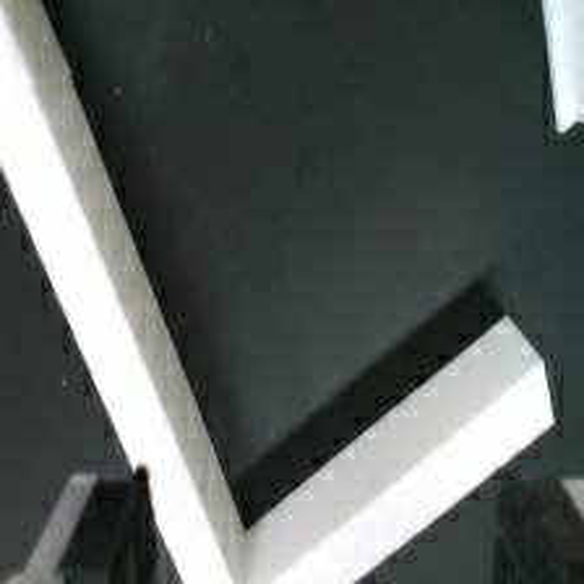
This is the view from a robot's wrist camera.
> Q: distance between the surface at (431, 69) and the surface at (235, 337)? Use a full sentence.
distance from the surface at (431, 69) to the surface at (235, 337) is roughly 0.114m
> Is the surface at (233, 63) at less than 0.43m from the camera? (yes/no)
yes
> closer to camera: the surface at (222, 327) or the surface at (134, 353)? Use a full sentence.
When the surface at (222, 327) and the surface at (134, 353) are compared by distance to the camera, the closer is the surface at (134, 353).
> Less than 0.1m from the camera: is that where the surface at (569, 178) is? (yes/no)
no
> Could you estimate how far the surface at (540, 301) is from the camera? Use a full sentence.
The depth of the surface at (540, 301) is 0.211m.
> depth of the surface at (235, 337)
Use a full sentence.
The surface at (235, 337) sits 0.201m from the camera.
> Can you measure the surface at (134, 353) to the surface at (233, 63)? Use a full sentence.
From the surface at (134, 353) to the surface at (233, 63) it is 0.080m.
